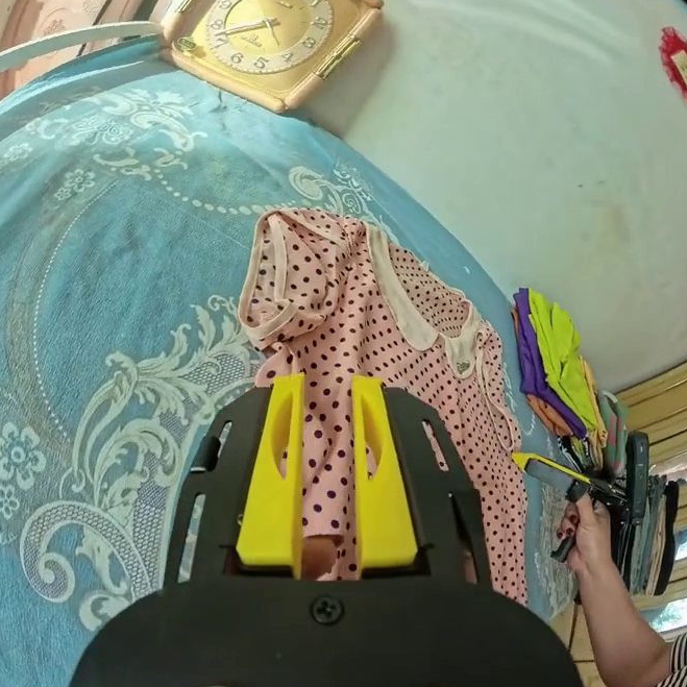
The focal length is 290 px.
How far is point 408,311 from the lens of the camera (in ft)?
1.511

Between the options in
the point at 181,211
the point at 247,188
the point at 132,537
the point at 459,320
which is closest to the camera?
the point at 132,537

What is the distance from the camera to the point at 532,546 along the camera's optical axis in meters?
0.438

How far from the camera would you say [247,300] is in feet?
0.913

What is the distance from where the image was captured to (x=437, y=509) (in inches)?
2.62

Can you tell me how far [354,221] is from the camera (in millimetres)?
451

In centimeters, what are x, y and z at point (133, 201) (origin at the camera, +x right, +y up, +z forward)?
(-21.7, 16.0, 24.6)

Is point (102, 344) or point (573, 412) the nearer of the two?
point (102, 344)

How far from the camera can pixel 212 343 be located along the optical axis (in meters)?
0.236

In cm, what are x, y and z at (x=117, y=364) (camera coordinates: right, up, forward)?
(-16.6, -1.0, 17.5)

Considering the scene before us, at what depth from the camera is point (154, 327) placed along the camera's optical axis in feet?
0.683

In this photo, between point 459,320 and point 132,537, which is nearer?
point 132,537

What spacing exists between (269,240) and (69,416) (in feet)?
0.894

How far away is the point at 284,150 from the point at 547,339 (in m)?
0.827

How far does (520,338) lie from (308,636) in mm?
947

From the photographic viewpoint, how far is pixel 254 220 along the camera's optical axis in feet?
1.131

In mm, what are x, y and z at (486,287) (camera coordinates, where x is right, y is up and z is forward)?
(442, 184, 852)

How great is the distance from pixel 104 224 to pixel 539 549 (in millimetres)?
907

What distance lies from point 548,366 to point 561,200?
0.517m

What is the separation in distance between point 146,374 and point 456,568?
22.3 cm

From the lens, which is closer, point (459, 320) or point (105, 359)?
point (105, 359)

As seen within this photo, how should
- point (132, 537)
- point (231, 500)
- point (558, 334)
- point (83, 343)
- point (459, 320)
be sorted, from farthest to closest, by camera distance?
point (558, 334) > point (459, 320) > point (83, 343) > point (132, 537) > point (231, 500)

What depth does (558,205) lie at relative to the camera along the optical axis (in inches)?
28.55
